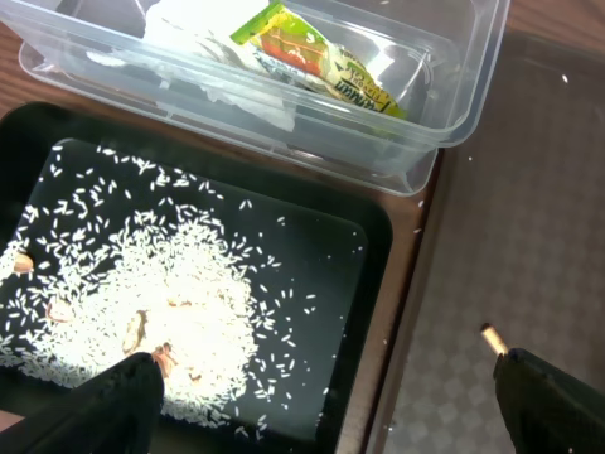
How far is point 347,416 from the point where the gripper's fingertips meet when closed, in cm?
21.1

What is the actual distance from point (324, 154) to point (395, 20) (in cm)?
13.6

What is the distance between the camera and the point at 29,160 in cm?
30.9

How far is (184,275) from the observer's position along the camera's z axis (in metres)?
0.300

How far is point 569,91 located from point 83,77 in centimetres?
39.1

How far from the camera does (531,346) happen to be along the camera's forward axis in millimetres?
290

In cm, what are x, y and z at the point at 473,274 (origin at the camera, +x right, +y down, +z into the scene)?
(12.8, 3.6, 30.0)

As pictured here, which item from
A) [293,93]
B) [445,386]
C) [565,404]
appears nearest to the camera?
[565,404]

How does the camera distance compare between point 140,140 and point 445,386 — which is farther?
point 140,140

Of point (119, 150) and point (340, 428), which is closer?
point (340, 428)

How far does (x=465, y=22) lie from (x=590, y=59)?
149mm

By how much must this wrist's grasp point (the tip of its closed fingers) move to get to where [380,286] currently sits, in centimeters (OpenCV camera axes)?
(5.0, 0.8, 18.9)

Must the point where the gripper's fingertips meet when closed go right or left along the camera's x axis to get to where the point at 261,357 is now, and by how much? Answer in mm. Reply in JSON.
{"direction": "left", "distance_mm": 33}

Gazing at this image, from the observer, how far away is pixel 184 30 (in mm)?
292

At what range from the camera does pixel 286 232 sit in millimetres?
307

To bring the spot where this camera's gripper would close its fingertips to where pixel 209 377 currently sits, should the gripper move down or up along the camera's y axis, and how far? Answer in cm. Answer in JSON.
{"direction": "down", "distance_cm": 7.0}

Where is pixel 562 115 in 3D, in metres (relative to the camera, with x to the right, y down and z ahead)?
(0.216, -0.093, 0.326)

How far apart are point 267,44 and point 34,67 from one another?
188 millimetres

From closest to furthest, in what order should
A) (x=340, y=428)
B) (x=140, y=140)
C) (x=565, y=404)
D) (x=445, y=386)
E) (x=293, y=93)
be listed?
(x=565, y=404) → (x=293, y=93) → (x=340, y=428) → (x=445, y=386) → (x=140, y=140)

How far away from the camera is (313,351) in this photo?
290 mm

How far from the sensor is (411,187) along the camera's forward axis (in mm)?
309

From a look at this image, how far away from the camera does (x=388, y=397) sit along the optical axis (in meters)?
0.283

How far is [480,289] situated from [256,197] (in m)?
0.182

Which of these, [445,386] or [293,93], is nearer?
[293,93]

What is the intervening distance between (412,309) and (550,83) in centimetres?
22.5

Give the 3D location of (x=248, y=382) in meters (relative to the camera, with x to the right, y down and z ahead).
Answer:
(-0.037, 0.108, 0.286)

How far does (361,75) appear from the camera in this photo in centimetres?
31.1
